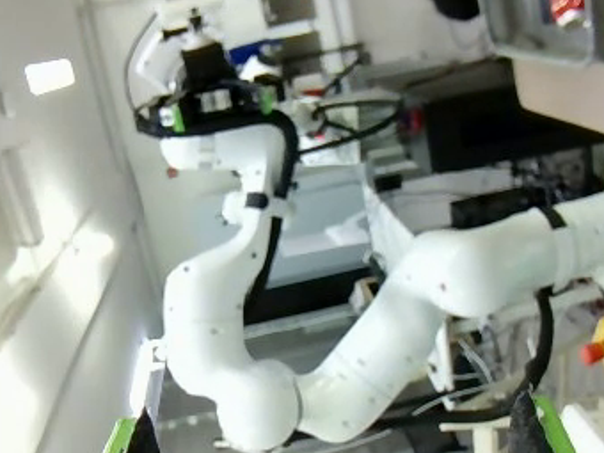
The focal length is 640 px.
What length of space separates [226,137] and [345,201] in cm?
254.5

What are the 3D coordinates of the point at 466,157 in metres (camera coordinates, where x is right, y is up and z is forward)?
(0.532, 0.226, 2.061)

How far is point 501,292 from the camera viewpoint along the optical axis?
2.666 feet

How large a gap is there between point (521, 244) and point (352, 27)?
5.580 metres

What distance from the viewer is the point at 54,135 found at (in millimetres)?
4266

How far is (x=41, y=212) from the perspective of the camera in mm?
3779

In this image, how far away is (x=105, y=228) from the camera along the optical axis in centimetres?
498.5

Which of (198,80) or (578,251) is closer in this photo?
(198,80)

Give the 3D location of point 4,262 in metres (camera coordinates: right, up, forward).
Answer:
(-1.537, -0.175, 3.126)

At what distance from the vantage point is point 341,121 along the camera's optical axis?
7.784 feet

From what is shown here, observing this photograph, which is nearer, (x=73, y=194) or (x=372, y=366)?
(x=372, y=366)

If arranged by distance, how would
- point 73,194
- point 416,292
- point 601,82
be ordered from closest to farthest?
point 601,82 → point 416,292 → point 73,194

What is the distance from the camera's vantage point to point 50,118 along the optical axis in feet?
14.130

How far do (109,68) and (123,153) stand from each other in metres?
0.822

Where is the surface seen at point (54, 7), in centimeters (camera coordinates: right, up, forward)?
(-200.3, 178.8, 483.3)

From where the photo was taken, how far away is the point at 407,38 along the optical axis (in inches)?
181.22

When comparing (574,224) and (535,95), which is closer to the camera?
(574,224)

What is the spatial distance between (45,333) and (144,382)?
5.634ft

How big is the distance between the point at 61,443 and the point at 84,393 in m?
0.546

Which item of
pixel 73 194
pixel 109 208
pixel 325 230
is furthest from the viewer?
pixel 109 208

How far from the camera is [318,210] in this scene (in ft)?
10.819

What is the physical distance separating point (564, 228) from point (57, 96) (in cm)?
435.3

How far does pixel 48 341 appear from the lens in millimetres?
3406
